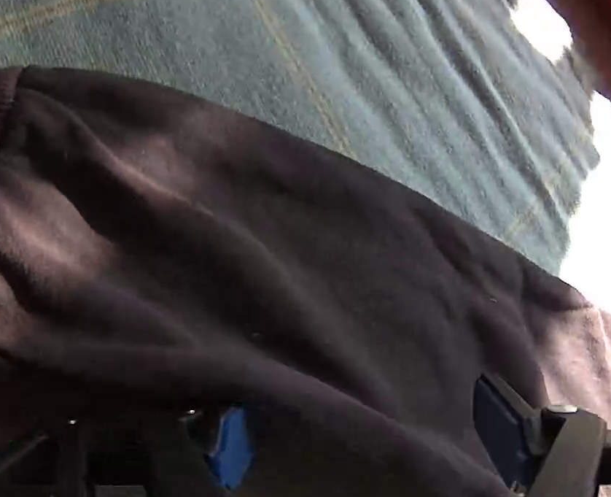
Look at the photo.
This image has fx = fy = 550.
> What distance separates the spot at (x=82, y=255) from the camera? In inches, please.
4.7 inches
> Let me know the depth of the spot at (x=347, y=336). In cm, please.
16.3 centimetres
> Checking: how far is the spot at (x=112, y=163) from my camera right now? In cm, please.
12.9 centimetres
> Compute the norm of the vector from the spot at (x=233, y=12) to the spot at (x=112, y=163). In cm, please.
9.7 centimetres
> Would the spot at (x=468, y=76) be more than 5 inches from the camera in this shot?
Yes
